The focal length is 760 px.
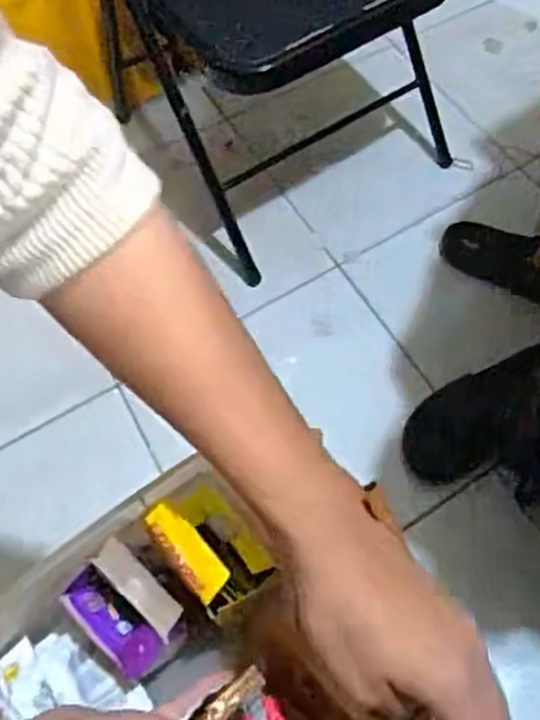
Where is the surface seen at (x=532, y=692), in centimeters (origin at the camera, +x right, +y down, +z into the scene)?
(32.3, 39.0, 100.9)

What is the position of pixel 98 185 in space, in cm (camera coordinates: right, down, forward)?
(-7.3, -7.6, 32.2)

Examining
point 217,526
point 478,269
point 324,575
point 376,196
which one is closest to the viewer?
point 324,575

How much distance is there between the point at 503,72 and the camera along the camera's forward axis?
4.883 feet

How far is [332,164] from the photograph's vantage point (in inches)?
54.13

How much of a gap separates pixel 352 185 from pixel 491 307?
0.359 metres

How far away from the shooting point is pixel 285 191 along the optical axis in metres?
1.367

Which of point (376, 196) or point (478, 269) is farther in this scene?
point (376, 196)

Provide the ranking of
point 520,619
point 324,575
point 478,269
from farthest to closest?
point 478,269 → point 520,619 → point 324,575

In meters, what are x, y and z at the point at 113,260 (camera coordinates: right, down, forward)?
(-0.065, -0.043, 0.321)

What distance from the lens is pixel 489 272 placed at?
3.906ft

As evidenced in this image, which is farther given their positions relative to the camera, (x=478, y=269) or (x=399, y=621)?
(x=478, y=269)

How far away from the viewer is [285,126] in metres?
1.419

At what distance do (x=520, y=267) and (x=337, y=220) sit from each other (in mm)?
332

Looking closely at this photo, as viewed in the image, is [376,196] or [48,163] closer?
[48,163]

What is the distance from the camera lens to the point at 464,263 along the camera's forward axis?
1.212 metres

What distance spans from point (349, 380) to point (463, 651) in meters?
0.857

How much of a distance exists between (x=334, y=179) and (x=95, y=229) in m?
1.103

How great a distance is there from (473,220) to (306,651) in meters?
0.994

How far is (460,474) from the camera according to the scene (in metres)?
1.117

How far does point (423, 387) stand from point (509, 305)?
183 mm

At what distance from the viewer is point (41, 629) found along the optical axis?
502 millimetres

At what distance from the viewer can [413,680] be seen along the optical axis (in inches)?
13.71
